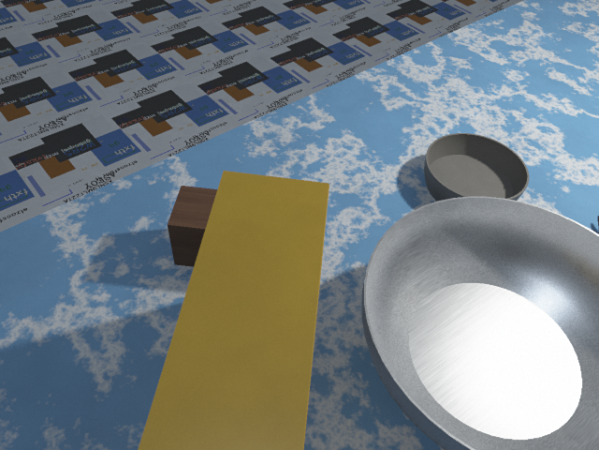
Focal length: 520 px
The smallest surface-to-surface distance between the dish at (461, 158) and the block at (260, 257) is 6 inches.
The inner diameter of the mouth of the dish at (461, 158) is 4 inches.
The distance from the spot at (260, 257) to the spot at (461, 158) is 13 inches.
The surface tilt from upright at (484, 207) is 5°.
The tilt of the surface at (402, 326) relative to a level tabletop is 28°.
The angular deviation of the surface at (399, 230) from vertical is 5°.
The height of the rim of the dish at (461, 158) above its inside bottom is 1 inch.
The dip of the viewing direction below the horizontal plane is 48°.
